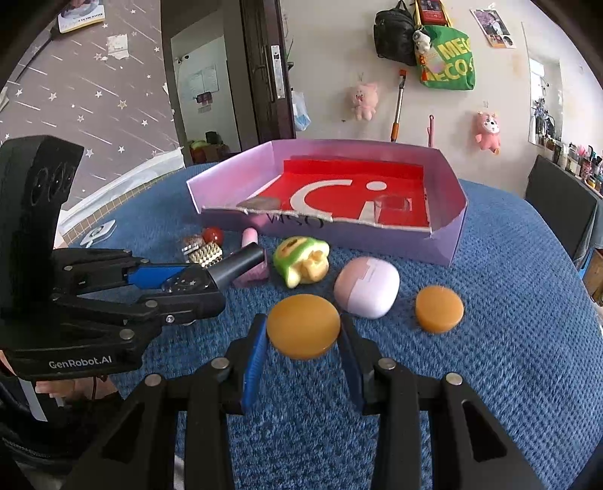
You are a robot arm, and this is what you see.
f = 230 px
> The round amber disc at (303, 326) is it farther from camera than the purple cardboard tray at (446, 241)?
no
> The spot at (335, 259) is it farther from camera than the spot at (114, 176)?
no
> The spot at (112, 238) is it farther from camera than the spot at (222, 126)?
no
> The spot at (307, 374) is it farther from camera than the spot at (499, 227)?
no
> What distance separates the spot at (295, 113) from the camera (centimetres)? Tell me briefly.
Estimated at 92.4 centimetres.
